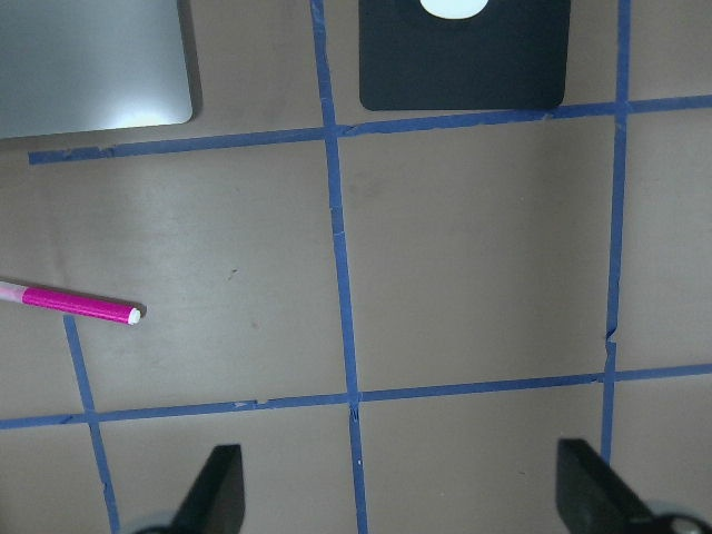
From the lens, the spot at (407, 314) is about 46 cm away.
The estimated depth of the spot at (611, 235) from the camera is 45 cm.
The spot at (522, 404) is at a depth of 48 cm.
The spot at (544, 384) is at a depth of 48 cm.
The estimated depth of the spot at (358, 413) from the camera is 48 cm.
